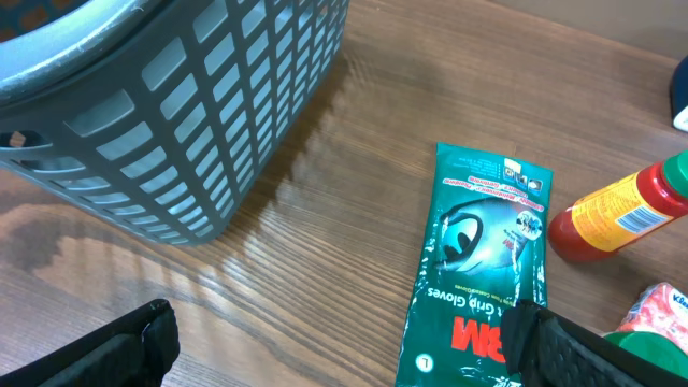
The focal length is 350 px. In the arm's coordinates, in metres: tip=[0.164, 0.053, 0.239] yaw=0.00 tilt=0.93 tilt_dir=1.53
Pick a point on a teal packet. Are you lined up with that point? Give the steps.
Teal packet: at (481, 267)
Spot straight below the gripper: (325, 357)
Gap right in the image ~ 0.156 m
Gap up in the image ~ 0.084 m
Image right, in the arm's axes = (cos(yaw), sin(yaw)) = (cos(0.00), sin(0.00)) = (1.000, 0.000)
Image up, in the arm's axes = (-sin(yaw), cos(yaw)) = (0.000, 1.000)
Move = gap right * image right + gap up * image up = 0.156 * (1.000, 0.000) + 0.084 * (0.000, 1.000) = (0.156, 0.084) m
Goal = tip + move = (0.164, 0.053) + (0.156, 0.084) = (0.320, 0.137) m
Length of the move = sqrt(0.156**2 + 0.084**2) = 0.177 m
Lined up (within 0.02 m)? 0.177 >= 0.02, so no
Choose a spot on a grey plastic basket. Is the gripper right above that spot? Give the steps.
Grey plastic basket: at (146, 122)
Spot straight below the gripper: (325, 357)
Gap right in the image ~ -0.093 m
Gap up in the image ~ 0.093 m
Image right, in the arm's axes = (cos(yaw), sin(yaw)) = (cos(0.00), sin(0.00)) = (1.000, 0.000)
Image up, in the arm's axes = (-sin(yaw), cos(yaw)) = (0.000, 1.000)
Move = gap right * image right + gap up * image up = -0.093 * (1.000, 0.000) + 0.093 * (0.000, 1.000) = (-0.093, 0.093) m
Goal = tip + move = (0.164, 0.053) + (-0.093, 0.093) = (0.071, 0.146) m
Length of the move = sqrt((-0.093)**2 + 0.093**2) = 0.132 m
Lined up (within 0.02 m)? 0.132 >= 0.02, so no
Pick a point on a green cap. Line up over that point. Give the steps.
Green cap: at (672, 161)
Spot straight below the gripper: (325, 357)
Gap right in the image ~ 0.264 m
Gap up in the image ~ 0.134 m
Image right, in the arm's axes = (cos(yaw), sin(yaw)) = (cos(0.00), sin(0.00)) = (1.000, 0.000)
Image up, in the arm's axes = (-sin(yaw), cos(yaw)) = (0.000, 1.000)
Move = gap right * image right + gap up * image up = 0.264 * (1.000, 0.000) + 0.134 * (0.000, 1.000) = (0.264, 0.134) m
Goal = tip + move = (0.164, 0.053) + (0.264, 0.134) = (0.428, 0.187) m
Length of the move = sqrt(0.264**2 + 0.134**2) = 0.296 m
Lined up before the move (within 0.02 m)? 0.296 >= 0.02, so no
